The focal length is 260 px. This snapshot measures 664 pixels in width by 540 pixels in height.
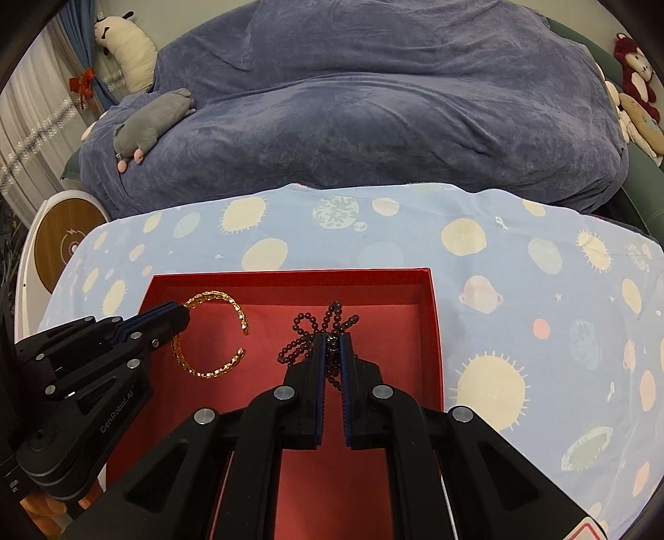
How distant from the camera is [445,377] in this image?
0.164 meters

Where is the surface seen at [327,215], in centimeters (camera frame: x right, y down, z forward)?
(-0.6, -7.0, 27.3)

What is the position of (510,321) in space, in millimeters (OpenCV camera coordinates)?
(146, 35, 175)

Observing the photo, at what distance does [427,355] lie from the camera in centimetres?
15.7

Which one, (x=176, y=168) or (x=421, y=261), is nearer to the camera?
(x=421, y=261)

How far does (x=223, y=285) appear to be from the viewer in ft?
0.662

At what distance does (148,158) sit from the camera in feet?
2.343

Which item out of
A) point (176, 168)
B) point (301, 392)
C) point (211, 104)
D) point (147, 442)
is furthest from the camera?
point (211, 104)

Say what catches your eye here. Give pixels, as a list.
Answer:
- dark purple bead bracelet (314, 329)

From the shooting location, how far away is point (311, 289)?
7.59 inches

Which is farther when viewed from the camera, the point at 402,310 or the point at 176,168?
the point at 176,168

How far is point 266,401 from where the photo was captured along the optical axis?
0.068 metres

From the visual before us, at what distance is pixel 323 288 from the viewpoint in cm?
19.1

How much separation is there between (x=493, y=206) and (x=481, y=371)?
18.3 cm

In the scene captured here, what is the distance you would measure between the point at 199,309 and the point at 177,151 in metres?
0.767

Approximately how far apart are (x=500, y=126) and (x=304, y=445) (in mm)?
776

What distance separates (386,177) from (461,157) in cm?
22.2

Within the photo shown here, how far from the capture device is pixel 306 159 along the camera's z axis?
2.134ft
